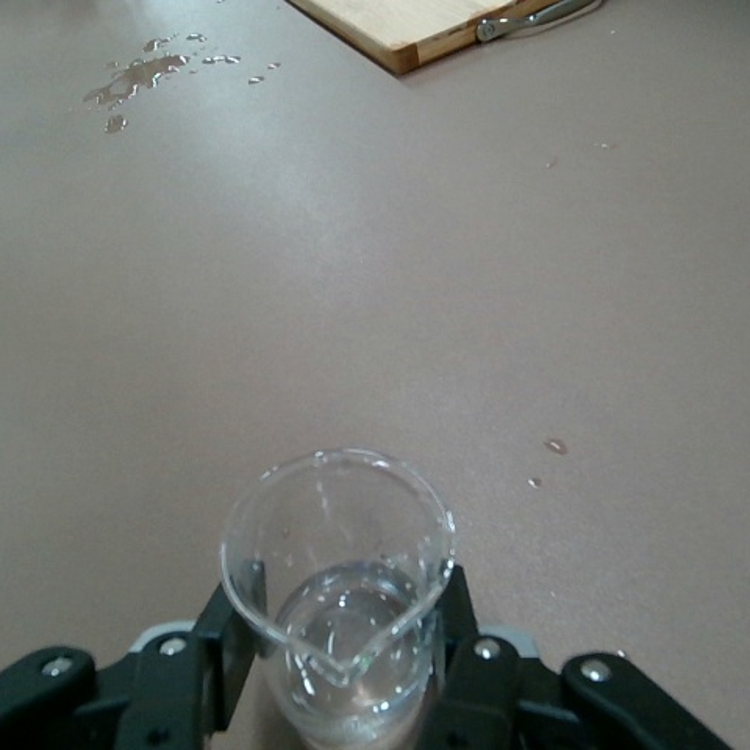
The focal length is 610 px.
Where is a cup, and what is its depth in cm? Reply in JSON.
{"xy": [339, 542], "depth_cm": 18.7}
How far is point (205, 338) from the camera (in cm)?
26.9
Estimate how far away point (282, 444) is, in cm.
22.2
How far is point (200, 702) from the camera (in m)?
0.09
